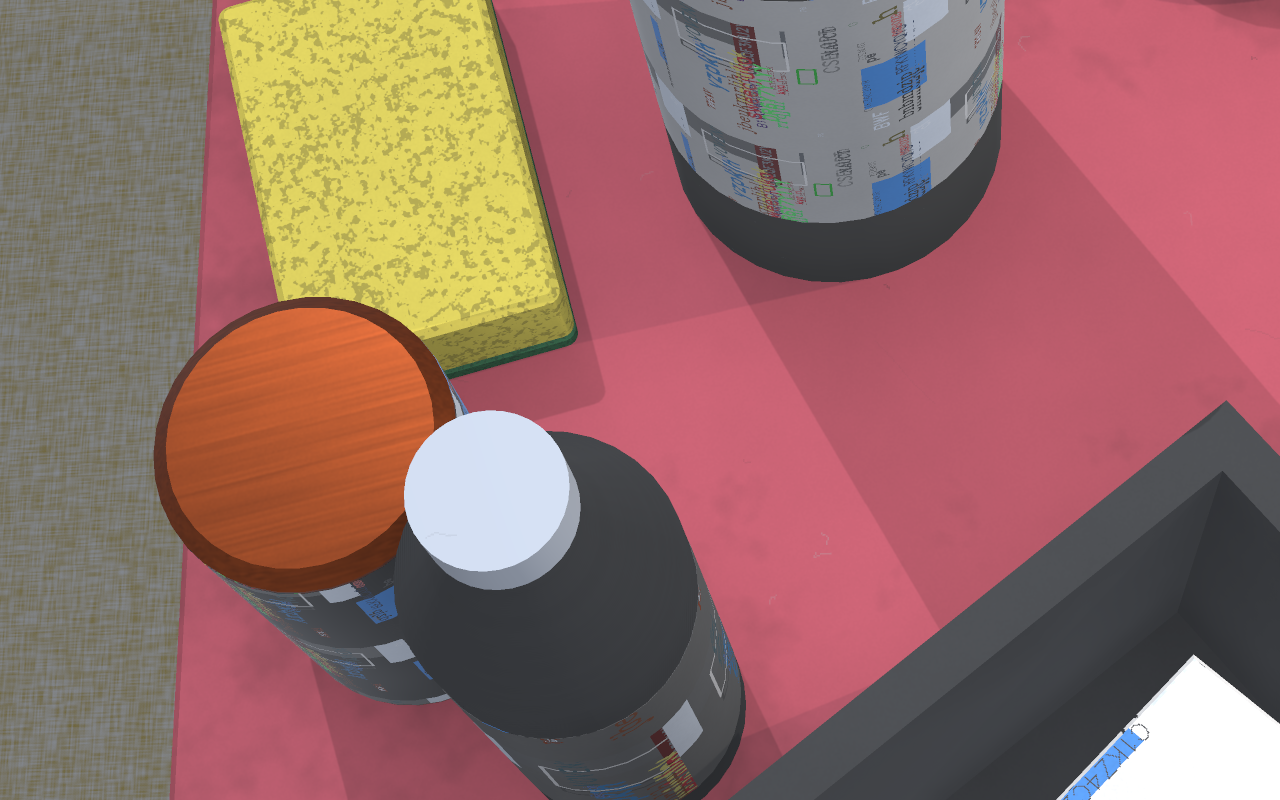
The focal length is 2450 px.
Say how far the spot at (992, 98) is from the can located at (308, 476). It comes to 20.0cm.
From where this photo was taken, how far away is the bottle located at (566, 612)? Close to 46.0cm.
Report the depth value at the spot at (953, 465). Close to 62.4cm.
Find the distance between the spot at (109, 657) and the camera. I'd say 150.9cm.
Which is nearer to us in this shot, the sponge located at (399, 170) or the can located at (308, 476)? The can, I think.
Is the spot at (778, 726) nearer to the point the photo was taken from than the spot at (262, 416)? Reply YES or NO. NO
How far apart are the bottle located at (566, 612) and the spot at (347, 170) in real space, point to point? That's roughly 21.1cm.
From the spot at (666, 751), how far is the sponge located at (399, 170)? ~17.8cm
